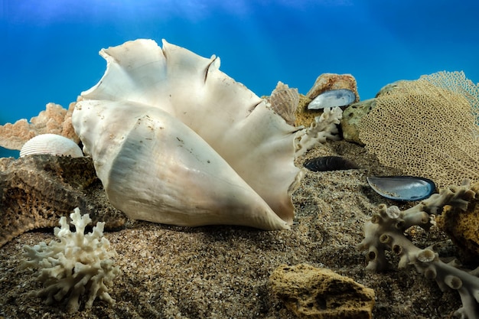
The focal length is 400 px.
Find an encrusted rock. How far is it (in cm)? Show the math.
Position in the image: (355, 119)
Edge pixels: (346, 140), (365, 99)
Size in the image = √((365 - 346)² + (140 - 99)²) = 45 px
Physical size ≈ 5.6 cm
Depth = focal length × physical size / size in the image = 400 × 5.6 / 45 = 49.8 cm
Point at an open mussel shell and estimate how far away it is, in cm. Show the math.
Position in the image: (402, 187)
Edge pixels: (369, 183), (435, 190)
Size in the image = √((435 - 369)² + (190 - 183)²) = 66 px
Physical size ≈ 5.9 cm
Depth = focal length × physical size / size in the image = 400 × 5.9 / 66 = 35.8 cm
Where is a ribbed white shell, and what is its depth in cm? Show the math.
Position in the image: (51, 146)
Edge pixels: (23, 145), (80, 148)
Size in the image = √((80 - 23)² + (148 - 145)²) = 57 px
Physical size ≈ 6.0 cm
Depth = focal length × physical size / size in the image = 400 × 6.0 / 57 = 42.1 cm
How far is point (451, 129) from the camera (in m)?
0.41
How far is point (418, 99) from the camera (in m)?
0.45
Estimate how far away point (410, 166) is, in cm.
39.2
